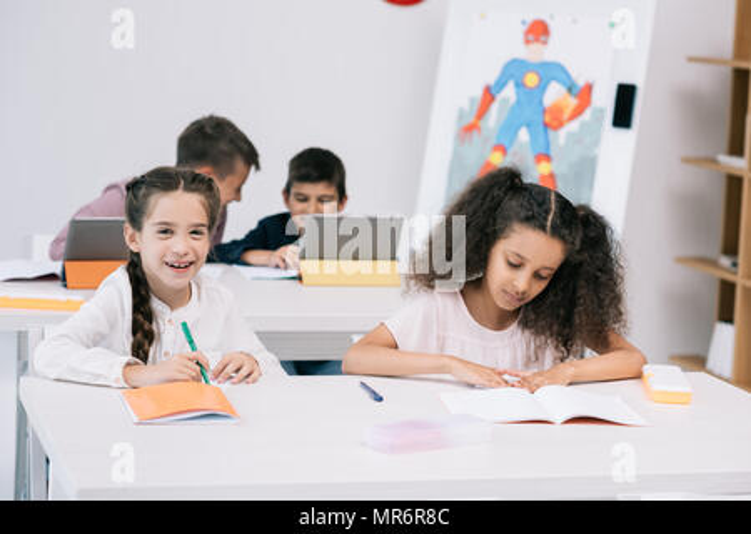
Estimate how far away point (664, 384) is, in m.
2.81
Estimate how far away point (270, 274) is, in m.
3.82
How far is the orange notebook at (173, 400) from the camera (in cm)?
258.3
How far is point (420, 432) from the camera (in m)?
2.50
